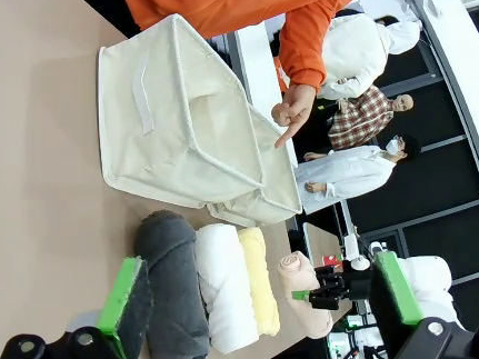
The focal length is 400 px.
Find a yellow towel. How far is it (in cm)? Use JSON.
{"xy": [267, 302], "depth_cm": 73.6}
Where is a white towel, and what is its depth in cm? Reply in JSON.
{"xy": [225, 285], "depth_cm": 61.9}
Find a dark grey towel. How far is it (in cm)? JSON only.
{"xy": [178, 330], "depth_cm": 44.9}
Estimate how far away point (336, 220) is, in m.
4.428
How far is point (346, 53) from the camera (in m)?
2.112
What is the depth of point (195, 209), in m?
0.725
